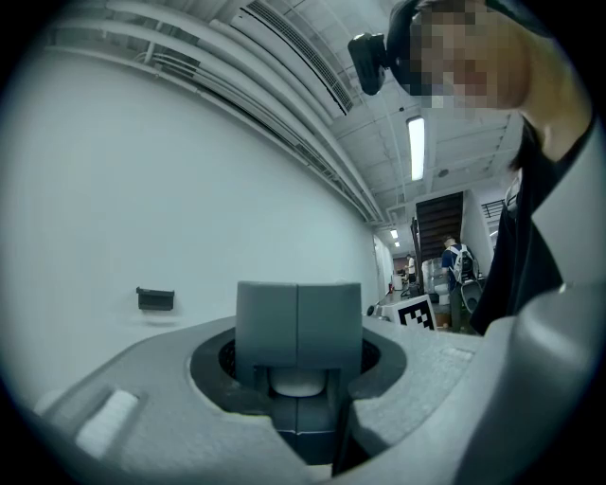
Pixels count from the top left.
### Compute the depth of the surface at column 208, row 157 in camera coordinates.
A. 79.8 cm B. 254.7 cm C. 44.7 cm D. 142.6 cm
A

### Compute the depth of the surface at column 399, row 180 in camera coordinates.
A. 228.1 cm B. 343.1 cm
A

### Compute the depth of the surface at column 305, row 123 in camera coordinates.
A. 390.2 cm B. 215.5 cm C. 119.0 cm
C

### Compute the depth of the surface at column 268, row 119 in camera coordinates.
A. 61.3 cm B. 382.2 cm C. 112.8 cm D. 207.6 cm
C

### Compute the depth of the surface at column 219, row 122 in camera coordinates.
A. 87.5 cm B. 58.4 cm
A

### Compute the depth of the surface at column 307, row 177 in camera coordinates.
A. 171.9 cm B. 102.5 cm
A

